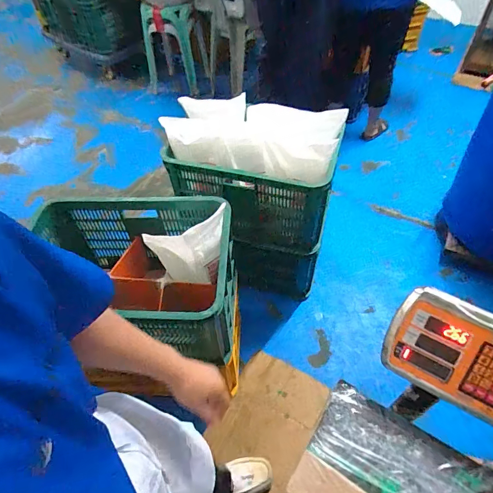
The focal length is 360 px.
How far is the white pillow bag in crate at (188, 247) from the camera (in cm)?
88.8
